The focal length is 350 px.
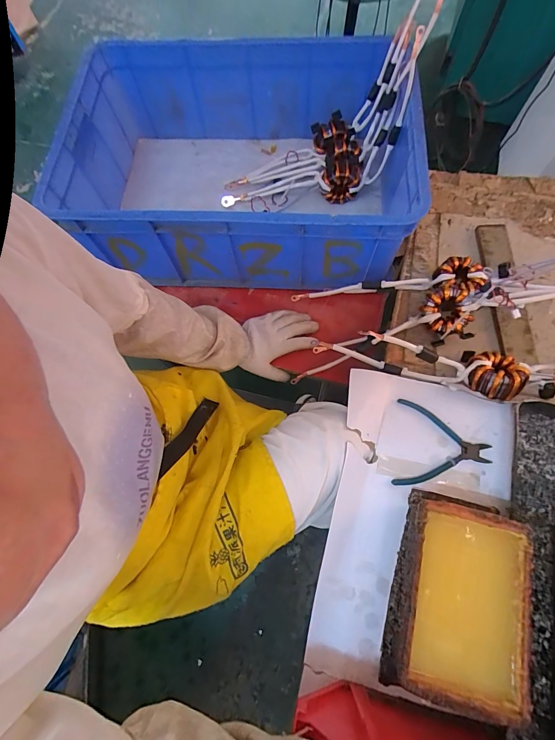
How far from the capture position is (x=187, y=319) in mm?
529

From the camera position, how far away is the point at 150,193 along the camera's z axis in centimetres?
82.7

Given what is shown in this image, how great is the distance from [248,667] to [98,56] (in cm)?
157.9

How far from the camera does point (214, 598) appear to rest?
442 mm

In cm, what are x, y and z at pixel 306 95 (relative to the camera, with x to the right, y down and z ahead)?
(5.9, -56.5, 71.1)

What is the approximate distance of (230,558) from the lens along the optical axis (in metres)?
0.442

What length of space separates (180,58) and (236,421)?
728 mm

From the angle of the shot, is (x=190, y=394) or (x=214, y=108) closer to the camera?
(x=190, y=394)

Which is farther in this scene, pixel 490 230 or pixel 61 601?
pixel 490 230

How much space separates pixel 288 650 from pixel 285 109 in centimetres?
147.3

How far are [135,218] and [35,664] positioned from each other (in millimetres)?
517

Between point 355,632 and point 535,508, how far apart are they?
11.69 inches

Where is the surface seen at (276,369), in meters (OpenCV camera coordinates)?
(-0.001, -0.001, 0.639)

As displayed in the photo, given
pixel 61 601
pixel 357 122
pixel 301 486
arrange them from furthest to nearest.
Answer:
pixel 357 122 → pixel 301 486 → pixel 61 601

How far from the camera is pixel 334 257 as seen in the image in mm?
611

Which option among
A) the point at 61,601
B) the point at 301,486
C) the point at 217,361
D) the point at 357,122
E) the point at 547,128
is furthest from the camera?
the point at 547,128

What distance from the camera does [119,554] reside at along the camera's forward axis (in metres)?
0.286

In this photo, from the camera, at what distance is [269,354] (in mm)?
632

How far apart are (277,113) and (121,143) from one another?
0.353 metres

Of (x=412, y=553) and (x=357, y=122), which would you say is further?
(x=357, y=122)

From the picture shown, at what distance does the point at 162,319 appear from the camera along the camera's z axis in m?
0.462

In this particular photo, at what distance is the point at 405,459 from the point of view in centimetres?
50.9

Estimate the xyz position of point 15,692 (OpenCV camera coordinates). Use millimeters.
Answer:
(-154, 189, 203)
